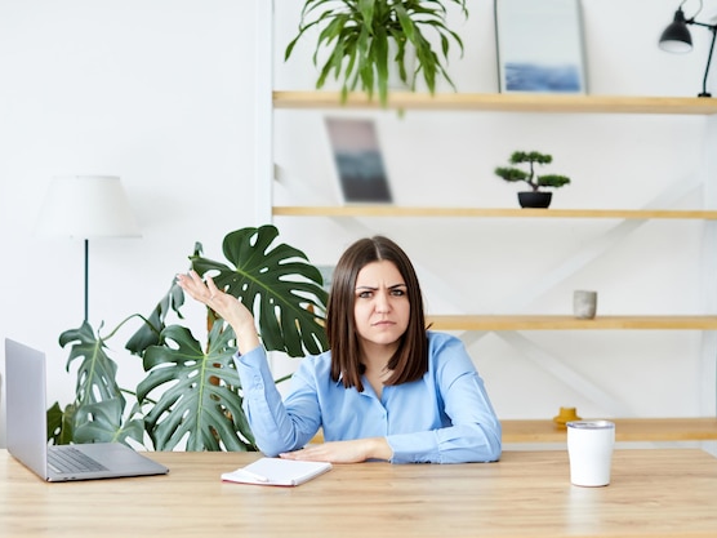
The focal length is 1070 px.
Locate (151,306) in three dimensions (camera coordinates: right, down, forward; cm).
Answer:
(-75, 14, 386)

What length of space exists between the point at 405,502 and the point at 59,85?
2.67 m

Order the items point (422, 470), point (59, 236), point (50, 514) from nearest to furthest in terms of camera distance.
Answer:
point (50, 514), point (422, 470), point (59, 236)

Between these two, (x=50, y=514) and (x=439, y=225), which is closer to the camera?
(x=50, y=514)

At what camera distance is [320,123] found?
3.82 meters

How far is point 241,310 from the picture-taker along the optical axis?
208cm

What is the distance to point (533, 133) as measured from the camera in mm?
3881

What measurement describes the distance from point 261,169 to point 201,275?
82 cm

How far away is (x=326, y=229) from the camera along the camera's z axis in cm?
384

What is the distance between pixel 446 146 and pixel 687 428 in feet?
4.29

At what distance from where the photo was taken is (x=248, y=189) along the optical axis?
152 inches

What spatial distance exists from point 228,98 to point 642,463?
2.35 meters

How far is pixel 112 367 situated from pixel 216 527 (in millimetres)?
1482

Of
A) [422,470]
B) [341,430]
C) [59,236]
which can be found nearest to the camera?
[422,470]

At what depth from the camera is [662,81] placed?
3905 millimetres

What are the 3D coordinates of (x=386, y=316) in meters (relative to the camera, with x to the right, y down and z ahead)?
(0.06, 0.10, 2.19)

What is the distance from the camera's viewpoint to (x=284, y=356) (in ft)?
12.6

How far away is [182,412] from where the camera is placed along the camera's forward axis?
260 centimetres

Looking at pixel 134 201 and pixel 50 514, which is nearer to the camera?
pixel 50 514

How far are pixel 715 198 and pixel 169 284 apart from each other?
2.02 metres

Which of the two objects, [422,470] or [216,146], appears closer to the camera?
[422,470]

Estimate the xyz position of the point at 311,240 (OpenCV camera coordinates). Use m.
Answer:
(-0.17, -0.10, 3.83)

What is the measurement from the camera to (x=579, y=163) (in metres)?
3.90
